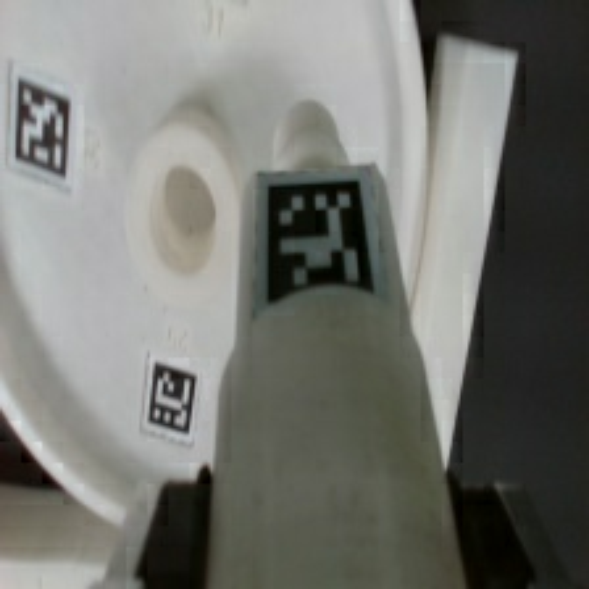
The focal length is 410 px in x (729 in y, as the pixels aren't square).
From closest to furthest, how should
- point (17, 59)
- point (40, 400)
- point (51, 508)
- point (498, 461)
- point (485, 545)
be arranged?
point (485, 545), point (17, 59), point (40, 400), point (51, 508), point (498, 461)

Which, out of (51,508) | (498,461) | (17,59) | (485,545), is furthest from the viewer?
(498,461)

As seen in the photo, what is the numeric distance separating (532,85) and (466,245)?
5.9 centimetres

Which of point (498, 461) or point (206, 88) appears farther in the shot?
point (498, 461)

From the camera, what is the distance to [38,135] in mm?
168

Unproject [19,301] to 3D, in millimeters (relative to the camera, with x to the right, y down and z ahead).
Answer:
(-121, 3, 180)

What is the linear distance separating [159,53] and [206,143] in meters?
0.032

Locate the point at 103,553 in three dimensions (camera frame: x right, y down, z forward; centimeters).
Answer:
(-9.4, 7.2, 20.2)

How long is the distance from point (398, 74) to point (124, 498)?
0.163 m

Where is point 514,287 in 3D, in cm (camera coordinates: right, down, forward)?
(10.8, 0.0, 20.9)

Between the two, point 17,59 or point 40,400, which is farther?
point 40,400

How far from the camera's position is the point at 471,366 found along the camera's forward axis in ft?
0.708

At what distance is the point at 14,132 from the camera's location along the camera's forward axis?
16.7cm

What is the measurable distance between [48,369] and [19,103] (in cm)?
6.6

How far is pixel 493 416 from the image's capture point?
0.737ft

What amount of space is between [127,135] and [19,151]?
0.043 metres

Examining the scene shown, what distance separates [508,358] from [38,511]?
242 mm

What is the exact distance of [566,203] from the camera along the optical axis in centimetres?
20.2

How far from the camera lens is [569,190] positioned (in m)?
0.201

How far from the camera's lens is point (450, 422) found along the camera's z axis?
186mm

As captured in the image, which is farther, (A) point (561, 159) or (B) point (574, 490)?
(B) point (574, 490)

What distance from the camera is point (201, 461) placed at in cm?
20.7

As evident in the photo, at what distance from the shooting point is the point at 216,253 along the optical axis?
0.167m
